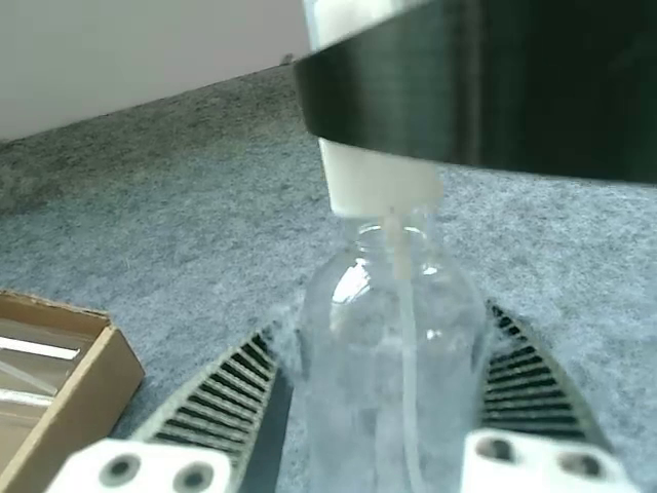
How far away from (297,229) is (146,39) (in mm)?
236

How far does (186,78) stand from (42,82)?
0.116 m

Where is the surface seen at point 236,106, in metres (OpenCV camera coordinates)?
(-0.080, -0.122, 0.406)

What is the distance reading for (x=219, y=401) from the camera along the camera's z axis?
97 mm

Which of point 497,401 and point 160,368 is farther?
point 160,368

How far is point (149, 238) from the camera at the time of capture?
295 mm

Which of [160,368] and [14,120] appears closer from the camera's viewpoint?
[160,368]

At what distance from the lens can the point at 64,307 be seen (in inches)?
8.02

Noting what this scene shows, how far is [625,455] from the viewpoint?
7.31 inches

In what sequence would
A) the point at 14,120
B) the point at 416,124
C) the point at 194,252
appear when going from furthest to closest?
the point at 14,120 > the point at 194,252 > the point at 416,124

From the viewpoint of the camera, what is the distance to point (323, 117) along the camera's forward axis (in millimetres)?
81

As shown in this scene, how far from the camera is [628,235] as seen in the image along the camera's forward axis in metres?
0.271

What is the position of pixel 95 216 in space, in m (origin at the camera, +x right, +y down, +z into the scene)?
(-0.156, -0.020, 0.314)

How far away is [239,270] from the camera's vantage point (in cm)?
27.1

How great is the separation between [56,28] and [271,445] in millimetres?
390

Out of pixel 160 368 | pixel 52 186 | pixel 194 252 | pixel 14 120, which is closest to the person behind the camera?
pixel 160 368

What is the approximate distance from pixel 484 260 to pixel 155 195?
22.3 cm

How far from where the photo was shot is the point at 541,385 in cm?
9.1

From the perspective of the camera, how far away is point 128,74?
0.406m

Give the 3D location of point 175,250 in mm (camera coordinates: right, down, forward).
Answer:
(-94, 3, 286)

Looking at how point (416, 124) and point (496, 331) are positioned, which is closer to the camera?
point (416, 124)

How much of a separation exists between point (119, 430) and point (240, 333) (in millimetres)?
68

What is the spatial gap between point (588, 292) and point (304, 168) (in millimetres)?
197
